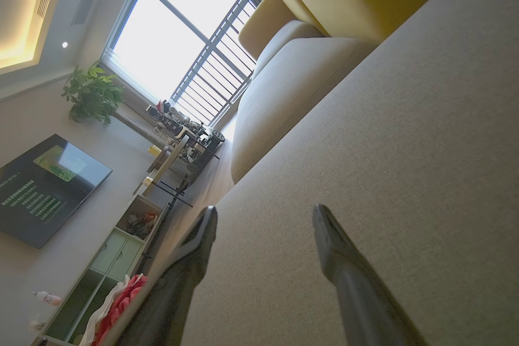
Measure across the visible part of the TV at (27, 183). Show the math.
Real span ~ 78.1 cm
Edges: (6, 164), (67, 219)
Span in pixels = sqrt((67 - 6)**2 + (219 - 164)**2) = 82 px
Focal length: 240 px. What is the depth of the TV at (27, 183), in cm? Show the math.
Depth = focal length * real span / span in pixels = 240 * 78.1 / 82 = 228.6 cm
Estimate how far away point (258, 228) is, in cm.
32.7
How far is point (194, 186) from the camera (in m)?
2.934
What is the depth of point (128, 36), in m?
3.533
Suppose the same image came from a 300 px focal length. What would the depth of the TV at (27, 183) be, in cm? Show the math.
Depth = focal length * real span / span in pixels = 300 * 78.1 / 82 = 285.7 cm
